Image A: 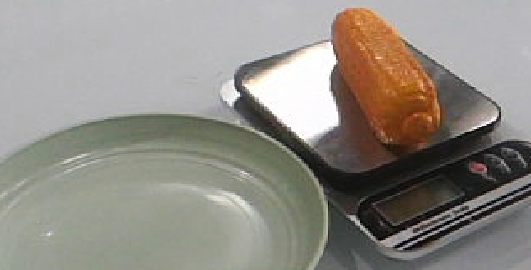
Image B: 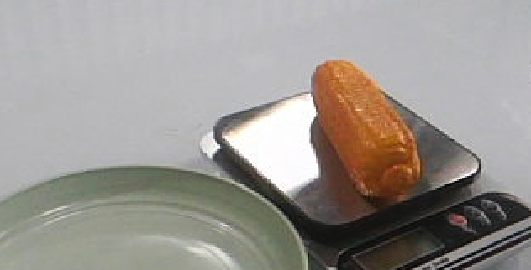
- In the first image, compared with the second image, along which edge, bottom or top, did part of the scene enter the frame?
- Bottom.
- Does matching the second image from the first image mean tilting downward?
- No.
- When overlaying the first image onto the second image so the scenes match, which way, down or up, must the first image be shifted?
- Down.
